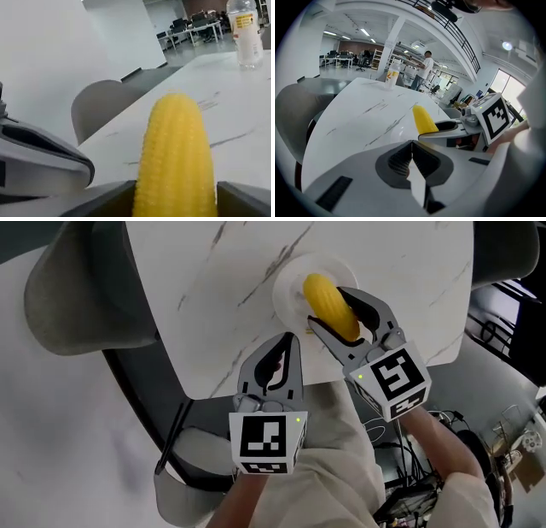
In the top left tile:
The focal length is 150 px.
What's the camera's distance to the corn cob located at <172, 213>?
2.5 inches
What's the camera's distance to pixel <147, 76>?
150.7 inches
What's the camera's distance to pixel <163, 204>?
2.7 inches
What's the camera's distance to pixel <63, 163>?
4.3 inches
What's the camera's distance to pixel <132, 192>?
3.4 inches
What's the camera's distance to pixel <268, 61>?
10.9 inches
i need the depth for pixel <170, 159>
3.2 inches
